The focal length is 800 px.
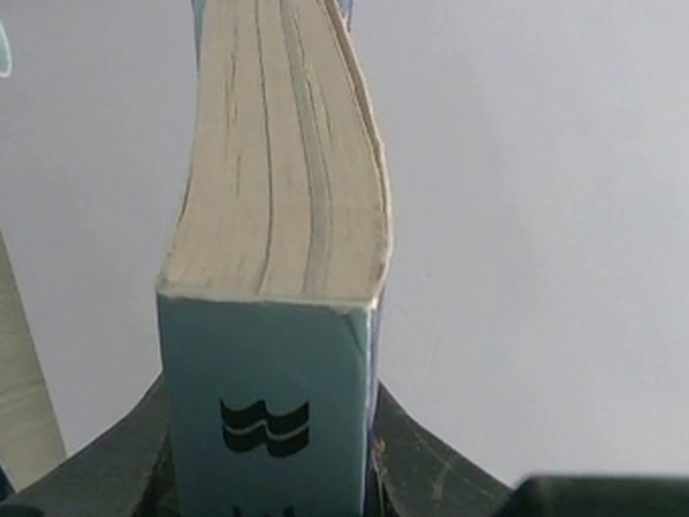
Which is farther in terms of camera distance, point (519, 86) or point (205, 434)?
point (519, 86)

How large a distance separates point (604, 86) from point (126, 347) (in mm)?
537

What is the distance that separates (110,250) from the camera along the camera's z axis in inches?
30.84

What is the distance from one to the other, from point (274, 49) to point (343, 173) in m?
0.029

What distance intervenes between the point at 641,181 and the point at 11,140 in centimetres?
62.8

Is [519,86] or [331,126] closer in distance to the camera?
[331,126]

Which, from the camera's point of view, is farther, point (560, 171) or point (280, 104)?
point (560, 171)

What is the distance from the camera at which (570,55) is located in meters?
0.801

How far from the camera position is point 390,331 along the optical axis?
0.779 meters

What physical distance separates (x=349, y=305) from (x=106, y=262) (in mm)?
751

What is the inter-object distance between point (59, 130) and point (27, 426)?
0.301 meters

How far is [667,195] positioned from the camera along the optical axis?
0.791 meters

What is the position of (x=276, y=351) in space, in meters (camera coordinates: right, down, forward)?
(-0.006, 0.008, 0.072)

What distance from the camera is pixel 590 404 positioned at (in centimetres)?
77.7

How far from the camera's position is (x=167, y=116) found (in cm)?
79.5

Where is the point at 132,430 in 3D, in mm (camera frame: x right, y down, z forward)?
(-27, 22, 101)

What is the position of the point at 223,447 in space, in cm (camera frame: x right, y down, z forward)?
(-1.2, 1.8, 7.6)

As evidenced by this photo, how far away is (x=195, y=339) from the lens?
0.072 meters

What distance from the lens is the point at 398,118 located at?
2.611 feet

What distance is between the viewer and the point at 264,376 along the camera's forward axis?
7.3 centimetres

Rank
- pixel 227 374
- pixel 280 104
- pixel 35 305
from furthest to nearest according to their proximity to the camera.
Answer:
1. pixel 35 305
2. pixel 280 104
3. pixel 227 374

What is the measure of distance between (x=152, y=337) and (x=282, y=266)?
0.732 meters

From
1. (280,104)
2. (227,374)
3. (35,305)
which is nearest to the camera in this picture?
(227,374)
